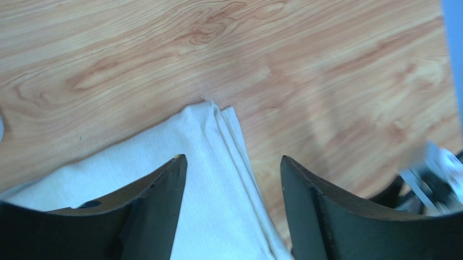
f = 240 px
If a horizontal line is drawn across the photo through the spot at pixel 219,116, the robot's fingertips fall below it.
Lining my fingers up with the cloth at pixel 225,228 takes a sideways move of 1.1 centimeters to the left.
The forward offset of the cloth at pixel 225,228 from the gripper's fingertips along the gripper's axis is 1.6 centimeters.
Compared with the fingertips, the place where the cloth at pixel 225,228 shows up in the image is lower.
